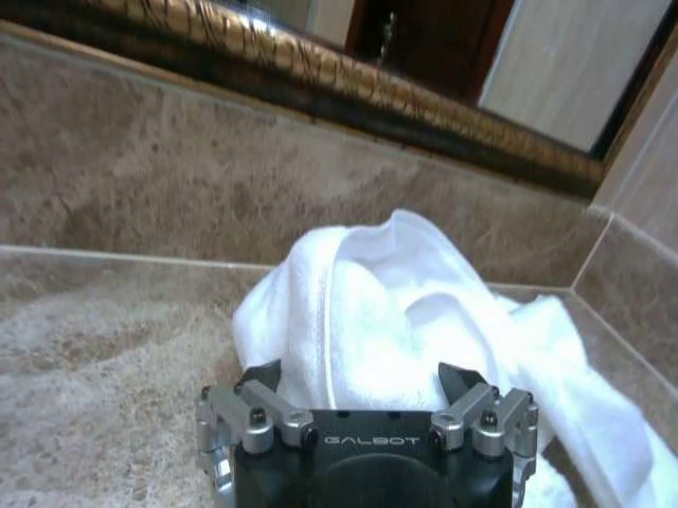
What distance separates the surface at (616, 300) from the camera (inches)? 20
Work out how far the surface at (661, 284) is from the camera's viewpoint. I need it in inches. 19
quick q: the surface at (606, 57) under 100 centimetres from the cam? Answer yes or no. Yes
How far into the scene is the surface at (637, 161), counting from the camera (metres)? 0.50
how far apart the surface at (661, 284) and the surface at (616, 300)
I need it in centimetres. 5
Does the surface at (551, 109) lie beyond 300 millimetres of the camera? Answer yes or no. Yes
